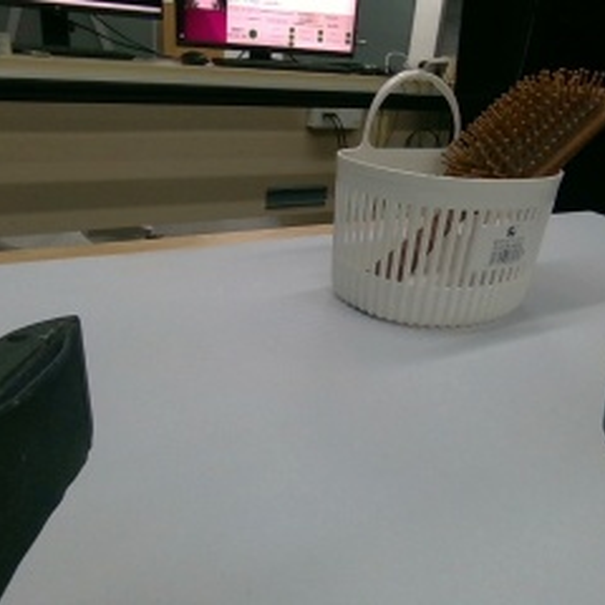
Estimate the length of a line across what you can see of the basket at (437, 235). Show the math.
Real size ≈ 14.2 cm
Opposite edges: (337, 175), (541, 238)
Apparent size = √((541 - 337)² + (238 - 175)²) = 214 px
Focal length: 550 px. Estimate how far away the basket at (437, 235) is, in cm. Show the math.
Distance = focal length · real size / apparent size = 550 · 14.2 / 214 = 36.5 cm
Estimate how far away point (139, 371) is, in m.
0.296
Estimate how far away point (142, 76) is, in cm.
131.5
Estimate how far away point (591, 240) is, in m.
0.589
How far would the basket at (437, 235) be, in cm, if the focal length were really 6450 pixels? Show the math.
Distance = focal length · real size / apparent size = 6450 · 14.2 / 214 = 428.0 cm
